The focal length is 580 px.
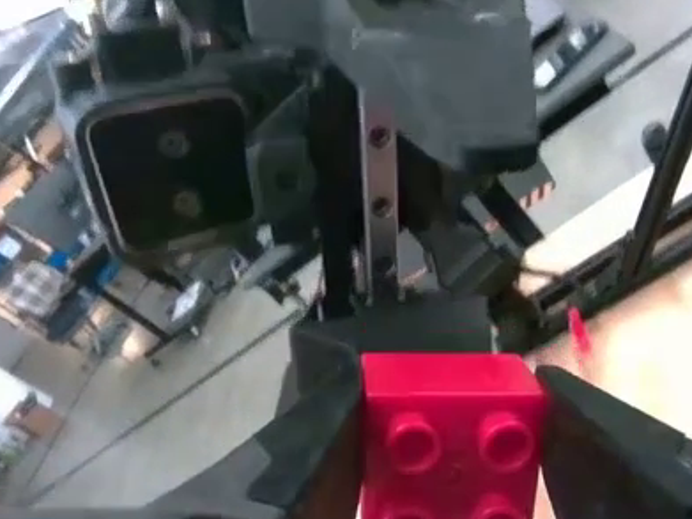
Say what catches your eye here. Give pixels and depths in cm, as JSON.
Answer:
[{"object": "red block", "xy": [446, 452], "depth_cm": 9.2}]

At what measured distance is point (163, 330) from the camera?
493.4cm

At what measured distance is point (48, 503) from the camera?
4.51 m

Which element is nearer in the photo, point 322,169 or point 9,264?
point 322,169

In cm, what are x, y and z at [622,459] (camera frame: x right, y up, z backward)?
(3.4, -2.4, -6.6)

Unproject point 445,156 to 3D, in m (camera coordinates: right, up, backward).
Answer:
(0.014, 0.015, -0.081)

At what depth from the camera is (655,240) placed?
0.56 meters

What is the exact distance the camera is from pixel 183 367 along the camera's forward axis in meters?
4.39

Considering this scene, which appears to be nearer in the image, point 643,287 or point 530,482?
point 530,482

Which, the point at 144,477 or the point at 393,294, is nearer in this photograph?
the point at 393,294

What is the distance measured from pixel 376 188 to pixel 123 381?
563.0cm

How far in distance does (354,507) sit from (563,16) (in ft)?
3.75

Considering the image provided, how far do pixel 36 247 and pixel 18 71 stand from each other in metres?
1.39

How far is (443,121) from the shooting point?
82mm

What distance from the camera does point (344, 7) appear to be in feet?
0.34

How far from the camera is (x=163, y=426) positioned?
153.39 inches

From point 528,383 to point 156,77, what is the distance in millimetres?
124

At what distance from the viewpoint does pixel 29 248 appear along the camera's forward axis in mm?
5026
